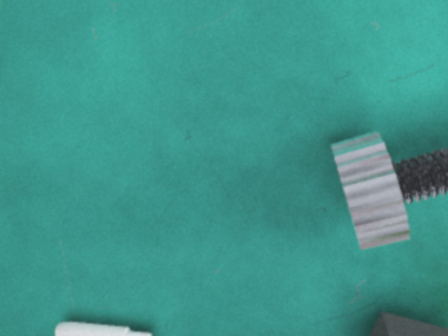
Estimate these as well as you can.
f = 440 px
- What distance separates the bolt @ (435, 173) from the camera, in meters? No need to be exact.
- 0.15 meters
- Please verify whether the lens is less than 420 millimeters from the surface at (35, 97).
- yes
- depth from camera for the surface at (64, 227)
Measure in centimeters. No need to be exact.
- 20 centimeters
